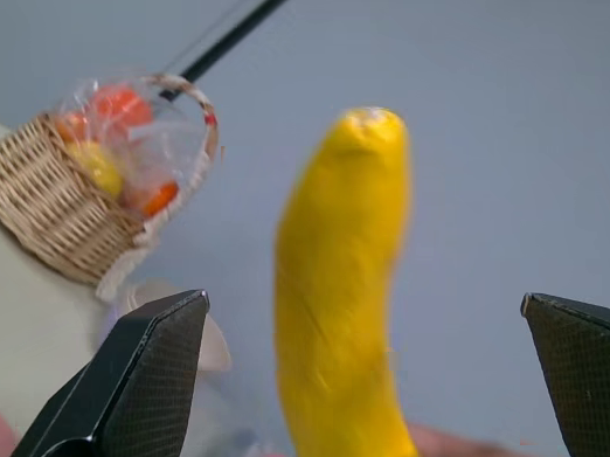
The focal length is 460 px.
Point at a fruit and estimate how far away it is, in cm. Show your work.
Location: (89, 153)
Edge pixels: (80, 143), (121, 191)
Apparent size = sqrt((121 - 80)**2 + (191 - 143)**2) = 63 px
Real size ~ 6.9 cm
Depth = focal length * real size / apparent size = 460 * 6.9 / 63 = 50.4 cm
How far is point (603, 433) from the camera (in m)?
0.077
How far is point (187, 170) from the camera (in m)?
0.551
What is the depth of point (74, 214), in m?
0.498
